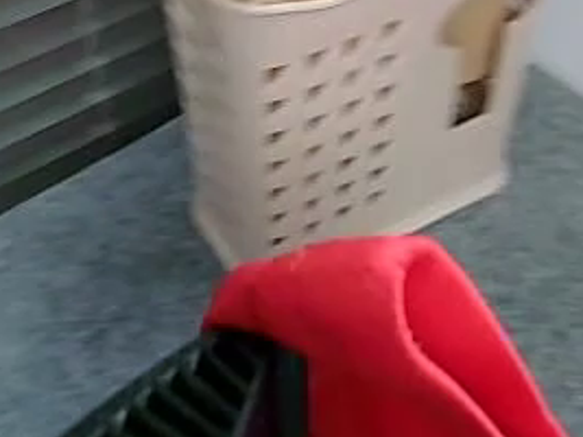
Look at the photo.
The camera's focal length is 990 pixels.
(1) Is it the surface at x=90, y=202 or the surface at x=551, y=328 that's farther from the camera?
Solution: surface at x=90, y=202
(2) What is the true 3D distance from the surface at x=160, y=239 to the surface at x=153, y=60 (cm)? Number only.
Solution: 11.2
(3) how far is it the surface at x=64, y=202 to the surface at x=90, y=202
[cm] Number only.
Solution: 1.4
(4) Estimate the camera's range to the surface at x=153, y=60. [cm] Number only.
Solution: 57.0
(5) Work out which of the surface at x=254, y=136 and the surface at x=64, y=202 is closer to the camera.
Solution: surface at x=254, y=136
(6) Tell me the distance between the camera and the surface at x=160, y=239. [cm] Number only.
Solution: 52.5
